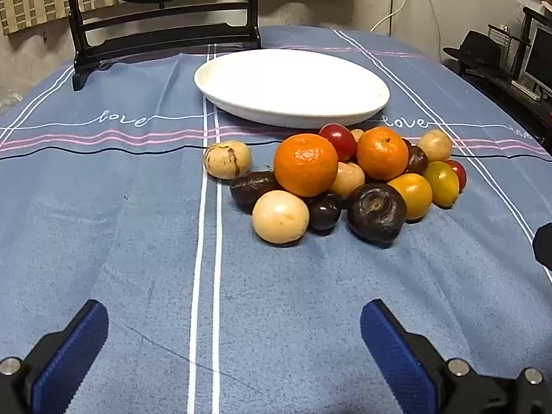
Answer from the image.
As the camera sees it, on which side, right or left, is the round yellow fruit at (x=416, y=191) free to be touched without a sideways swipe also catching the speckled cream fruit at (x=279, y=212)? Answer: Right
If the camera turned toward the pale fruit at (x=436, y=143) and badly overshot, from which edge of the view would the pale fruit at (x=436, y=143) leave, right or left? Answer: Left
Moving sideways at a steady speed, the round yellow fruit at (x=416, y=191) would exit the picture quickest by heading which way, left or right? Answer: Right
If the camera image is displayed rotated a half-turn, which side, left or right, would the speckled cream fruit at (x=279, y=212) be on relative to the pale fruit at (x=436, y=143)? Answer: Right
